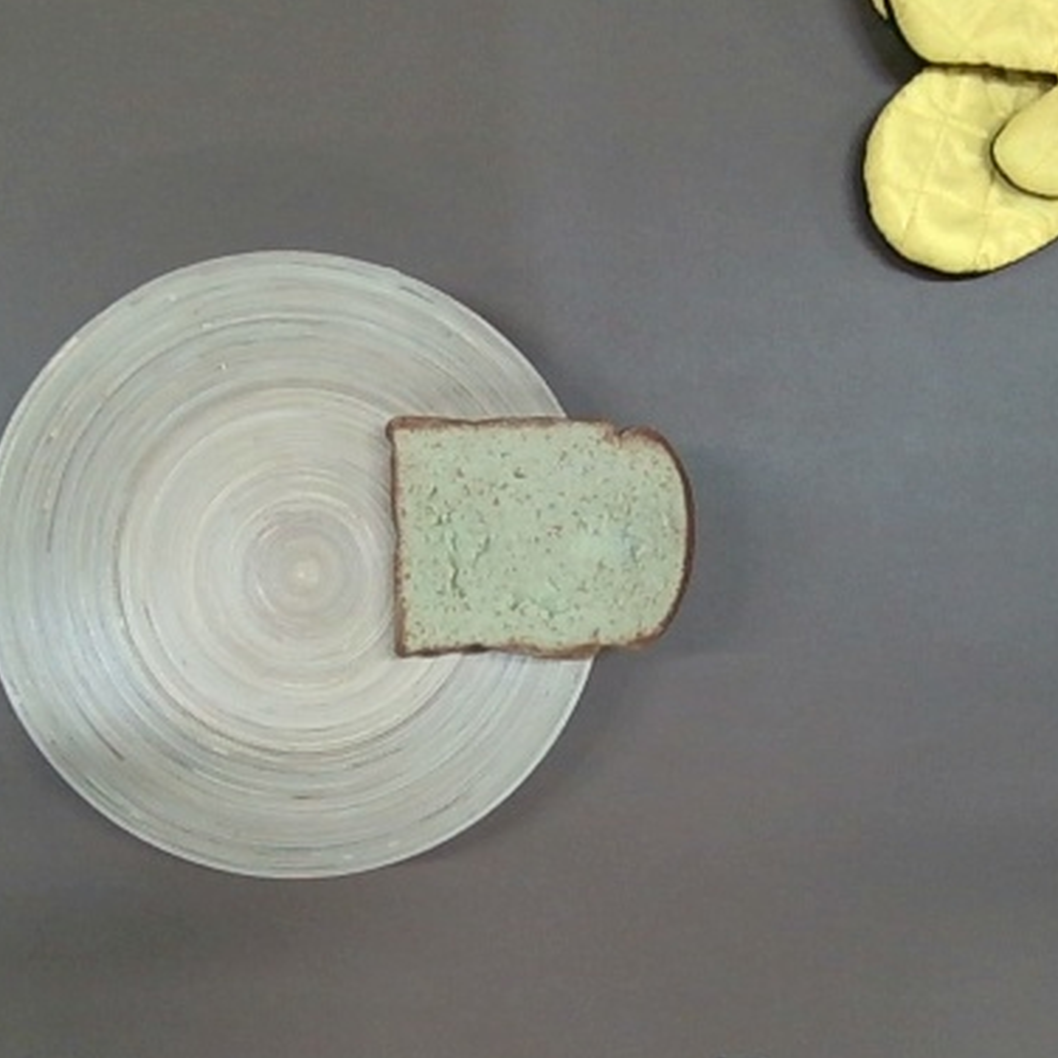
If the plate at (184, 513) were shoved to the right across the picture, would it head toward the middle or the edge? the middle
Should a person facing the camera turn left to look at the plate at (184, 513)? no
